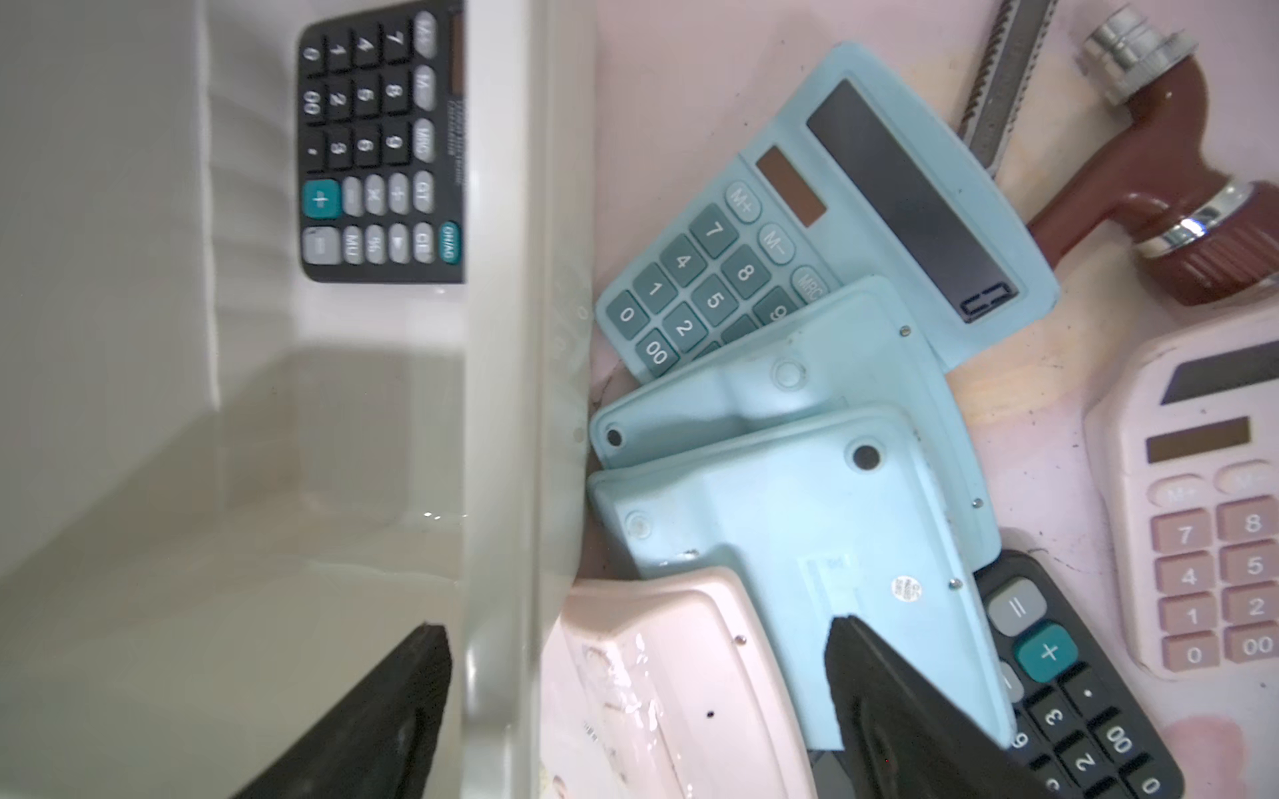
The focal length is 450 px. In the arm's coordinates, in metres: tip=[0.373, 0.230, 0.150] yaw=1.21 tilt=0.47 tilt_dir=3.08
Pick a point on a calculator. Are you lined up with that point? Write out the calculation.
Calculator: pixel (380, 146)
Spot straight below the gripper: (665, 527)
Offset right in the picture: about -0.139 m
Offset up in the picture: about 0.156 m
Picture right, in the arm's axes = (cos(yaw), sin(yaw)) = (cos(1.21), sin(1.21)) = (0.353, 0.936)
Picture up, in the arm's axes = (-sin(yaw), cos(yaw)) = (-0.936, 0.353)
Move = offset right * picture right + offset up * picture up = -0.139 * (0.353, 0.936) + 0.156 * (-0.936, 0.353) = (-0.195, -0.075) m
Goal = tip + move = (0.373, 0.230) + (-0.195, -0.075) = (0.178, 0.155) m
Length of the move = sqrt((-0.195)^2 + (-0.075)^2) = 0.209 m
Lined up (within 0.02 m)? 0.209 >= 0.02, so no
